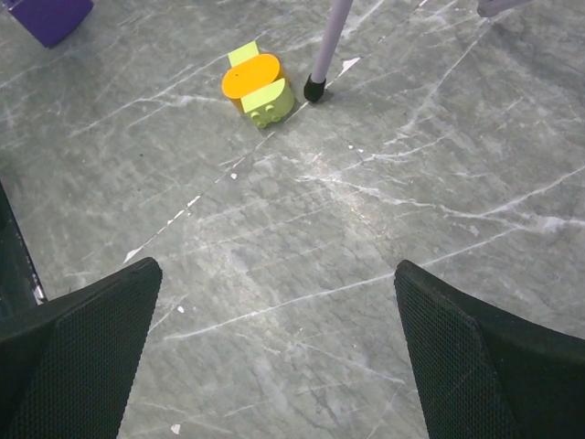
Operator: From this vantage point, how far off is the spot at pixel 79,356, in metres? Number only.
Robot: 0.094
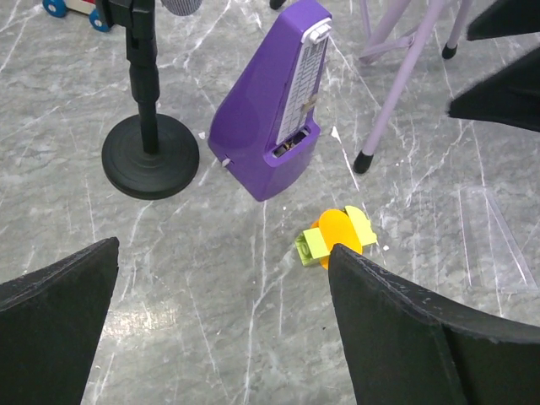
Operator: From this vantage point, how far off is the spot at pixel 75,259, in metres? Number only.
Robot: 0.109
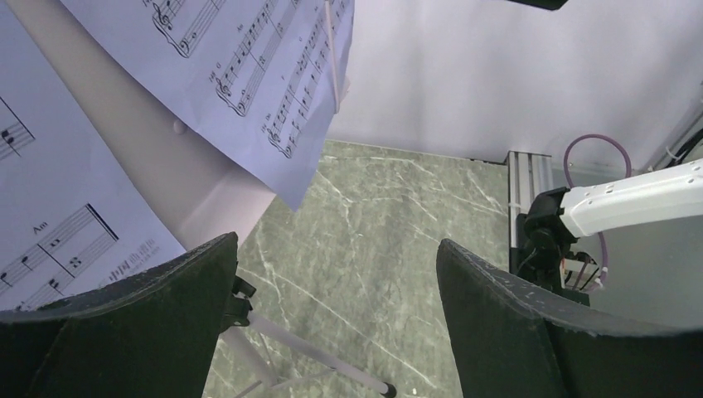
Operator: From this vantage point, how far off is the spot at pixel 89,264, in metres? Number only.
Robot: 0.144
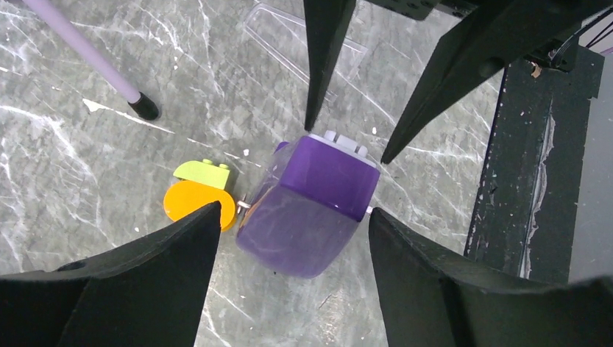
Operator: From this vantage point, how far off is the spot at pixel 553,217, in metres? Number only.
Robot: 0.355
